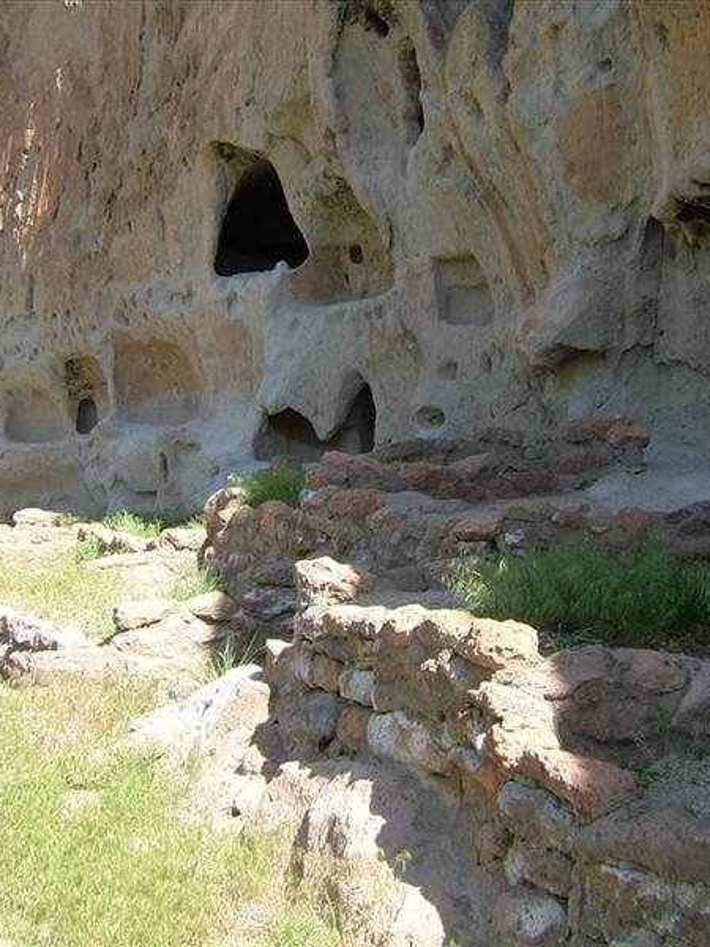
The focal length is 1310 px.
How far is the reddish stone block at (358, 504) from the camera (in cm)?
772.7
